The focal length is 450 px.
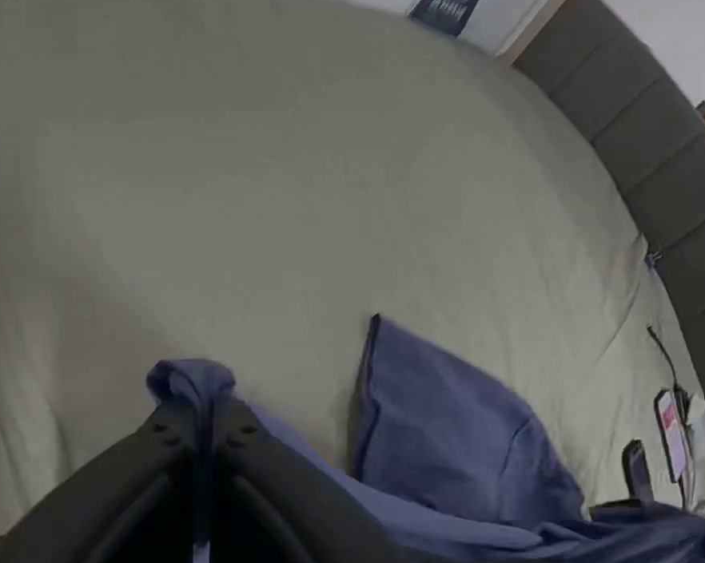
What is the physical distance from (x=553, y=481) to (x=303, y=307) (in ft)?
1.075

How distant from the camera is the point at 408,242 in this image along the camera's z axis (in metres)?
0.484

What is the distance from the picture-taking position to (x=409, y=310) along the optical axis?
17.20 inches

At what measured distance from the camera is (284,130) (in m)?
0.455

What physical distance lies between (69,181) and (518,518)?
1.639 feet

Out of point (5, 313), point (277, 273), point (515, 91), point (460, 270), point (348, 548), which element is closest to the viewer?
point (348, 548)

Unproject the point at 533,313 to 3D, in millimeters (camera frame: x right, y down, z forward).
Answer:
(234, 45, 567)

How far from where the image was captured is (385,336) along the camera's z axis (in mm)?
394

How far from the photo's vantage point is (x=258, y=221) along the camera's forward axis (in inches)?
14.89

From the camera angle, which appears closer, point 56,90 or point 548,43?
point 56,90

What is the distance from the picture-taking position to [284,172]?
424 mm

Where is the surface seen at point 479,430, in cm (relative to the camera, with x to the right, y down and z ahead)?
(12.2, 13.7, 40.9)

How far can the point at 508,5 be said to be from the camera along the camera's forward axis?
1.043 metres

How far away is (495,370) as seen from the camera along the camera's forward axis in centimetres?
47.6

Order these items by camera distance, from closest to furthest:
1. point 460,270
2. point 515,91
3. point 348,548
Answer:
point 348,548, point 460,270, point 515,91

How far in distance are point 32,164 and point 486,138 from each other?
2.229 feet

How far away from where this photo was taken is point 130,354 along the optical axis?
0.267 metres

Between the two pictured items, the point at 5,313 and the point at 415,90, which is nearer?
the point at 5,313

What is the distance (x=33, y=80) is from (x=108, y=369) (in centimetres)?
27.4

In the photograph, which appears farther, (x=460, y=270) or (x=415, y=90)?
(x=415, y=90)

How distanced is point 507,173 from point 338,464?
559 mm

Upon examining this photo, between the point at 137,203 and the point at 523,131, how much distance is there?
79.1cm

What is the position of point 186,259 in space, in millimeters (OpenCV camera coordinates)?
(-122, -15, 321)
